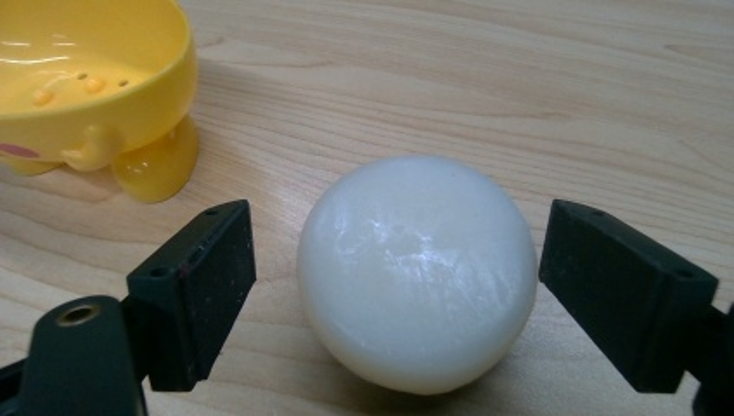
(1) The camera defines the axes x right, y down, z forward. What's the position of the white ball relative to it in mm?
Solution: [13, 11, 96]
